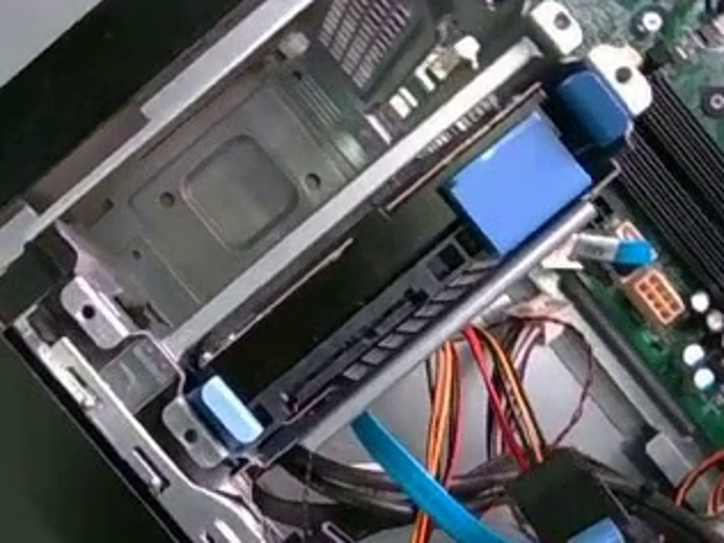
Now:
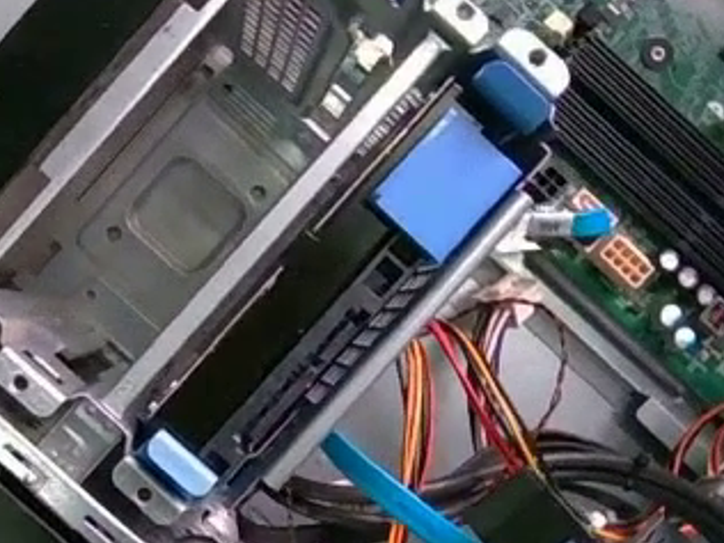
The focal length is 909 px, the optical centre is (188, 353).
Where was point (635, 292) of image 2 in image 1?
[663, 328]
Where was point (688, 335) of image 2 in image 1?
[707, 377]
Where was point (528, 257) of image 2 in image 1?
[563, 280]
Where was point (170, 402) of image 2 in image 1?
[224, 354]
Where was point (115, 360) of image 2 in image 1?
[154, 321]
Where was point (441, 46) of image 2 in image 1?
[532, 52]
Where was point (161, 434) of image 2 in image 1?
[215, 380]
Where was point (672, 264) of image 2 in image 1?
[702, 306]
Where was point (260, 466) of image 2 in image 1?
[295, 431]
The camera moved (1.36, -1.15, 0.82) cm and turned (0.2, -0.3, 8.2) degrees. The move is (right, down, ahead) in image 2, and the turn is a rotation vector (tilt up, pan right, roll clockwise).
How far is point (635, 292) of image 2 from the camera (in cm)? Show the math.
Same point in image 1: (663, 328)
Lens distortion: small
With the camera's turn undone = (663, 328) rotated by (-0.2, 0.3, -8.2) degrees = (661, 263)
Parallax in y = 263 - 292 = -29 px
Pixels from centre = 263 - 353 = -90 px
Depth = (focal length × move down - pixels from centre × move ahead) / parallax = (909 × (-1.15) - (-90) × 0.82) / (-29) = (-1045.35 - (-73.8)) / (-29) = -971.55 / (-29) = 33.5 cm
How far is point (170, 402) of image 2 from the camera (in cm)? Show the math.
Same point in image 1: (224, 354)
Lens distortion: small
With the camera's turn undone = (224, 354) rotated by (-0.2, 0.3, -8.2) degrees = (229, 352)
Parallax in x = 229 - 170 = 59 px
Pixels from centre = 229 - 188 = 41 px
Depth = (focal length × move right - pixels from centre × move ahead) / parallax = (909 × 1.36 - 41 × 0.82) / 59 = (1236.24 - 33.62) / 59 = 1202.62 / 59 = 20.4 cm
